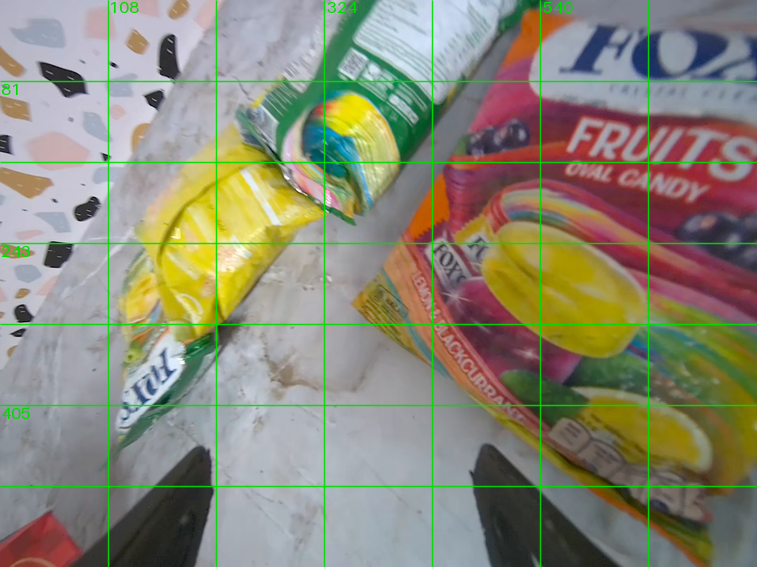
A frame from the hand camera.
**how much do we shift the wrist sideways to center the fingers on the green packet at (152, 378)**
5.6 inches left

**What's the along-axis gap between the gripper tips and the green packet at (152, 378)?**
4.5 inches

